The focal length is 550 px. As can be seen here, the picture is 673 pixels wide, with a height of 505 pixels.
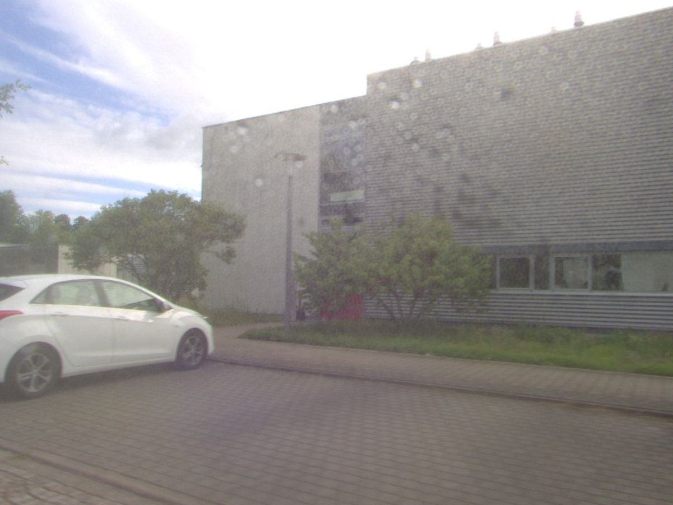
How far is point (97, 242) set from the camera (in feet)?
47.5

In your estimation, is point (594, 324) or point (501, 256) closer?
point (594, 324)

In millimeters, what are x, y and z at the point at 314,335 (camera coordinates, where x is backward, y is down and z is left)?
(-12701, 1847, 518)

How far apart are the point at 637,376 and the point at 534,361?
61.1 inches

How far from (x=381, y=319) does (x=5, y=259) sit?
36500mm

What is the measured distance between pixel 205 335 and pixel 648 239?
1241 centimetres

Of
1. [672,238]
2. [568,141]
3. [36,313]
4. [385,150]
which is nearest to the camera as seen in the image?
[36,313]

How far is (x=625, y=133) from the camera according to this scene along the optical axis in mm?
15760

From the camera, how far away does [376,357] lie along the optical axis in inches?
397

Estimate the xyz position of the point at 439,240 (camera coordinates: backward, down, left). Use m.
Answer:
(-13.85, -0.28, -2.54)

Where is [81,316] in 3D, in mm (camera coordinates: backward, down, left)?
(-6983, 810, 3334)

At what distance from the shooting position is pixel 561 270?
20.6 meters

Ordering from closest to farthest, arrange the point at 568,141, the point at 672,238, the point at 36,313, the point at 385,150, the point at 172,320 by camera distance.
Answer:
the point at 36,313
the point at 172,320
the point at 672,238
the point at 568,141
the point at 385,150

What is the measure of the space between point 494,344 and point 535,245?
5582 millimetres

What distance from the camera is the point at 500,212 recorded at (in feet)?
56.9

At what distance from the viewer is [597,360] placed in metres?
9.53

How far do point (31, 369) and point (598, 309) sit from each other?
1447 cm

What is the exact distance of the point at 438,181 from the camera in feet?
60.3

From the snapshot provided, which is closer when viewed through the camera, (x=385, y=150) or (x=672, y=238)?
(x=672, y=238)

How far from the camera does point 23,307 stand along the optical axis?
6433 mm

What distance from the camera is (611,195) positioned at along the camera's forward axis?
52.0 ft

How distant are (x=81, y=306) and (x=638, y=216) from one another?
566 inches

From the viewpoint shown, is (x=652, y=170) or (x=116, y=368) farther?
(x=652, y=170)
